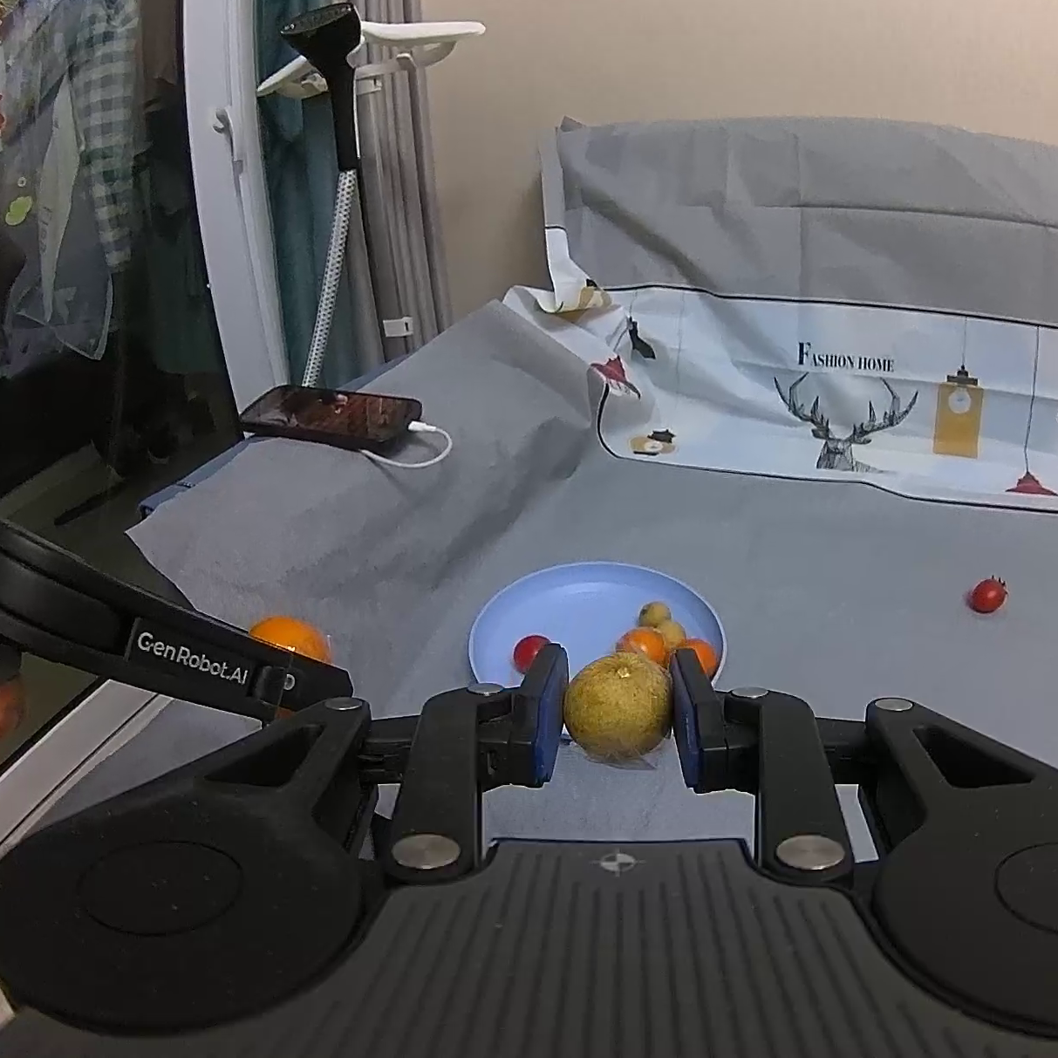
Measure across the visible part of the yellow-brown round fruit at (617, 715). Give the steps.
Real span ≈ 2.1 cm
Edge pixels: (617, 653), (617, 759)
Apparent span = 759 - 653 = 106 px
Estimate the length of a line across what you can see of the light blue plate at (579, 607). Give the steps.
Real span ≈ 19.2 cm
Edge pixels: (471, 628), (715, 614)
Apparent span = √((715 - 471)² + (628 - 614)²) = 244 px
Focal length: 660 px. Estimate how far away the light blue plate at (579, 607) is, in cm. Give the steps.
Depth = focal length · real span / apparent span = 660 · 19.2 / 244 = 51.9 cm
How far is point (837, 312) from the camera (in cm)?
75.1
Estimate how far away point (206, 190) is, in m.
0.91
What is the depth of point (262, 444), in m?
0.47
